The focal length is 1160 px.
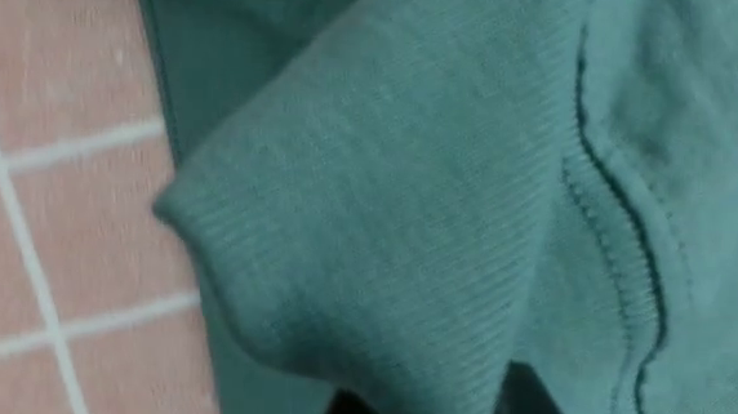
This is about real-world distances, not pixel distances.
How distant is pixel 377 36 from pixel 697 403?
11.7 centimetres

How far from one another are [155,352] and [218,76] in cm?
6.2

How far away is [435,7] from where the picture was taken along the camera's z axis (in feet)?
0.373

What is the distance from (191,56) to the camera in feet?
0.795

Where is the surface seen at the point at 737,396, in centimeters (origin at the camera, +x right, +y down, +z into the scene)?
(6.5, 3.4, 20.5)

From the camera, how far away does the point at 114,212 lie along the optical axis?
0.250 meters

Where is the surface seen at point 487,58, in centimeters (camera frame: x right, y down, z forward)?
(1.2, -1.5, 11.3)

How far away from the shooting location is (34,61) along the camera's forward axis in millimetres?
243

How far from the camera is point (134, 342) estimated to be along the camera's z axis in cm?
25.6

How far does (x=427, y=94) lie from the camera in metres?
0.113

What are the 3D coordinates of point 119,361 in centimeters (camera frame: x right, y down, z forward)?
(-5.4, 3.3, 25.7)

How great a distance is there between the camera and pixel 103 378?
0.257 m

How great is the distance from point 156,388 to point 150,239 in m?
0.033

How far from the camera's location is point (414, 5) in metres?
0.114

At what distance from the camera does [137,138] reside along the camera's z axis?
0.247m
